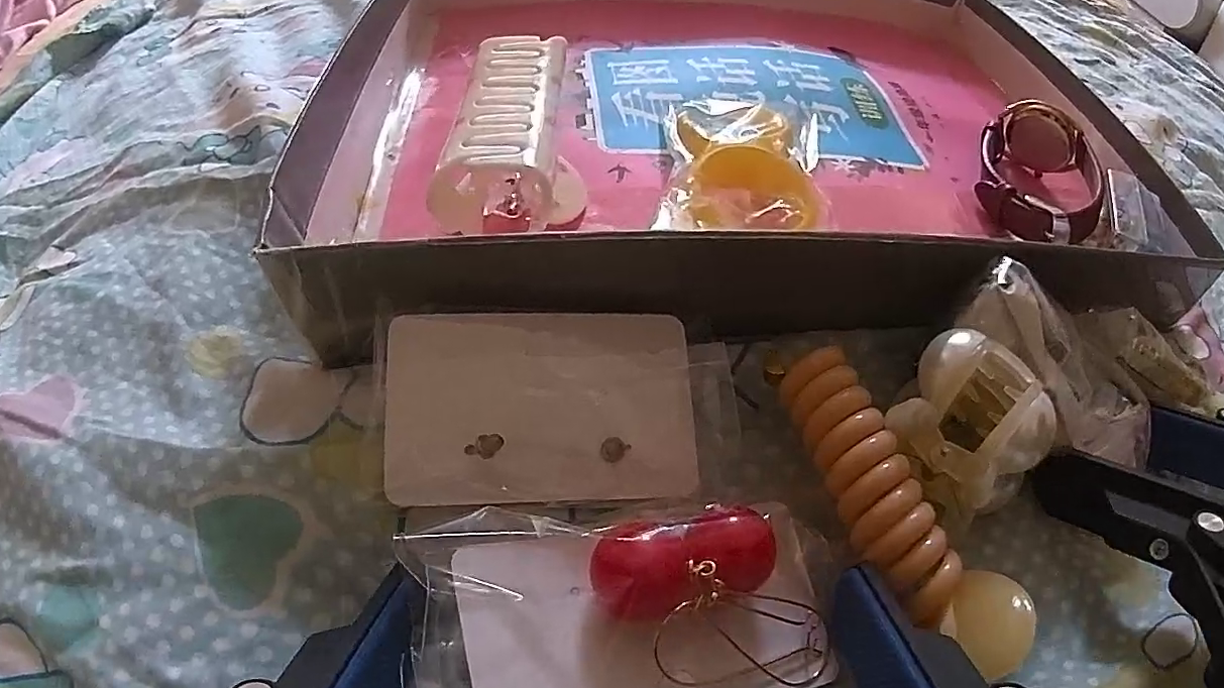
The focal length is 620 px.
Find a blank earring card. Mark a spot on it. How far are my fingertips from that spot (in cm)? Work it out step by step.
Where the fingertips would meet: pixel (627, 580), depth ≈ 13.1 cm
Blank earring card: pixel (576, 406), depth ≈ 12.6 cm
Ahead = object depth - fingertip depth = 12.6 - 13.1 = -0.5 cm
Right of the fingertips ≈ -1.0 cm
Down from the fingertips ≈ -3.7 cm
Distance = sqrt(ahead^2 + right^2 + down^2) = sqrt((-0.5)^2 + (-1.0)^2 + (-3.7)^2) = 3.9 cm
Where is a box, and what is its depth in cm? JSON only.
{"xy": [929, 60], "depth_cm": 25.6}
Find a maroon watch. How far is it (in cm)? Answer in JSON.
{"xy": [1035, 136], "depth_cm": 19.3}
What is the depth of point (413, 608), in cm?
10.5
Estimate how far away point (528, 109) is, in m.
0.14
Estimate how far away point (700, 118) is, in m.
0.19
